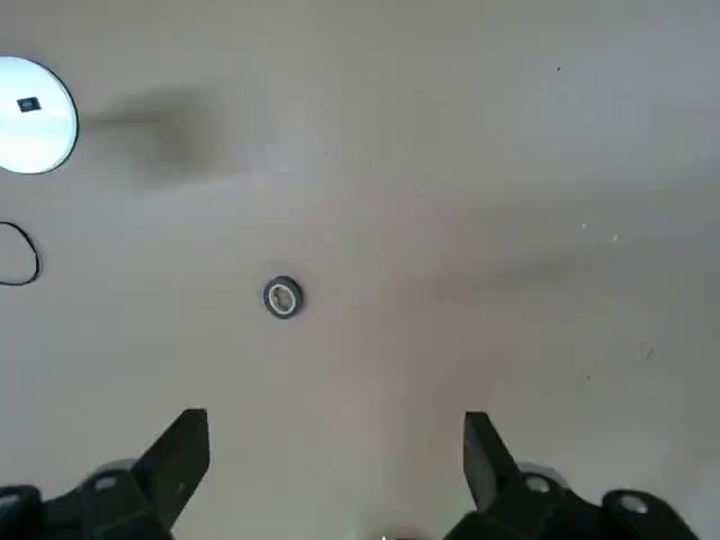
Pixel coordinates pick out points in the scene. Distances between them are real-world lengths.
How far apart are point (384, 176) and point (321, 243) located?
0.391ft

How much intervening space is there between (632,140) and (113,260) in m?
0.692

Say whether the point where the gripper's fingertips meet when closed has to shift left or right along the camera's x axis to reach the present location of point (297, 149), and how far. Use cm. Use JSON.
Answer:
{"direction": "left", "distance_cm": 7.3}

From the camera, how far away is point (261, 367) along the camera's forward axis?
61.5cm

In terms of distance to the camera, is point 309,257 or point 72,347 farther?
point 72,347

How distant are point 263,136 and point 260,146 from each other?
0.013m

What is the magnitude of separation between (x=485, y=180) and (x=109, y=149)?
1.593 feet

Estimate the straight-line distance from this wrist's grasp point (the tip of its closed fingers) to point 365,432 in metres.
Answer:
0.506

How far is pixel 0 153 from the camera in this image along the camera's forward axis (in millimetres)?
552

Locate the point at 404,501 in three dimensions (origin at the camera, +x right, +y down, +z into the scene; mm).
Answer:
(64, 338, 652)

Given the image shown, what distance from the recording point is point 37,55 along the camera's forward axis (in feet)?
1.772

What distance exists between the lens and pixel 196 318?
1.984ft

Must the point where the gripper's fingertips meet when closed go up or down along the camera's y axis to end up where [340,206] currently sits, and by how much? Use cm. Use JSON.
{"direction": "up", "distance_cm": 14.1}

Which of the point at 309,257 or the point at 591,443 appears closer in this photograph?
the point at 309,257

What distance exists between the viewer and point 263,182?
562mm

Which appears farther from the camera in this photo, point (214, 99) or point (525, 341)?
point (525, 341)

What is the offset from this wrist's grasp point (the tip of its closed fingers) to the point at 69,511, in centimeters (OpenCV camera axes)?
(-5.6, 0.1, -6.2)

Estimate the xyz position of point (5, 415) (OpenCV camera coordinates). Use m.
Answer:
(-0.535, 0.209, 0.649)

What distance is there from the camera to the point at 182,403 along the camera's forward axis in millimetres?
633

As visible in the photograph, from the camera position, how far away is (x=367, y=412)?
624 mm

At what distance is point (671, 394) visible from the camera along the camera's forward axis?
601mm

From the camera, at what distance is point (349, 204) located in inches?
22.18

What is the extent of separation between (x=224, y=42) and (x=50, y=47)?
0.220 meters

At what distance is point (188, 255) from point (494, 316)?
0.420 meters

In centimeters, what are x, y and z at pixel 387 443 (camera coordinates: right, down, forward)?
(3.7, 24.3, 63.3)
